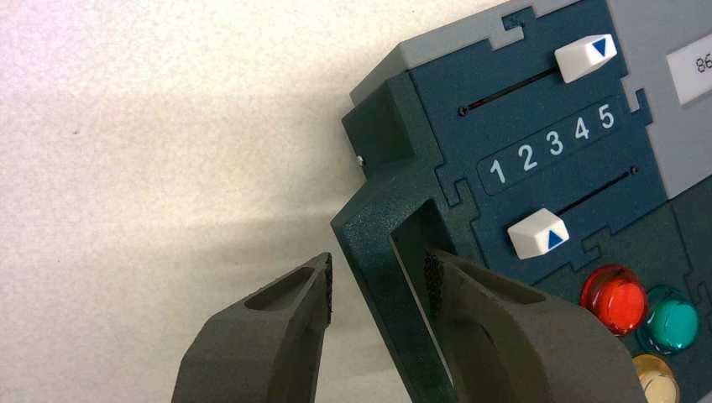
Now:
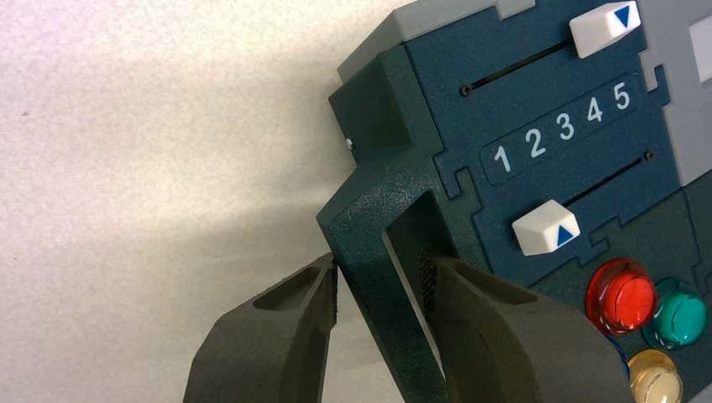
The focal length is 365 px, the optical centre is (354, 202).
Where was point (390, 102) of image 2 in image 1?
[397, 120]
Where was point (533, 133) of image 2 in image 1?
[525, 149]
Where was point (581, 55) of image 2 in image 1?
[566, 81]
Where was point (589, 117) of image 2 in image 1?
[577, 134]
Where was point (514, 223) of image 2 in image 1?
[509, 229]
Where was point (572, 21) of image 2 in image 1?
[556, 51]
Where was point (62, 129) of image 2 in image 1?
[105, 146]
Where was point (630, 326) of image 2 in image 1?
[624, 330]
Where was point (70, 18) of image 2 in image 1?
[119, 50]
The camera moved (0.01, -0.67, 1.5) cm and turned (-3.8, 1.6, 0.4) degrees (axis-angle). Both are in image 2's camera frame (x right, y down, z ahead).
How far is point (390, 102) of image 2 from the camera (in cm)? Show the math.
Same point in image 1: (397, 120)
Lens distortion: small
With the camera's turn undone = (397, 120) rotated by (3.8, -1.6, -0.4) degrees = (387, 94)
Disparity in y = 94 - 102 = -8 px, too small to triangulate
Depth ≈ 11.7 cm
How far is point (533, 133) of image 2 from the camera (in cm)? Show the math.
Same point in image 1: (525, 149)
Lens distortion: small
With the camera's turn undone = (525, 149) rotated by (3.8, -1.6, -0.4) degrees = (514, 124)
Disparity in x = 514 - 533 = -19 px
Pixels from centre = 514 - 354 = 160 px
Depth = (focal length · move right - pixels from centre · move ahead) / disparity = (365 · 0.01 - 160 · 1.5) / (-19) = (3.65 - 240) / (-19) = -236.35 / (-19) = 12.4 cm
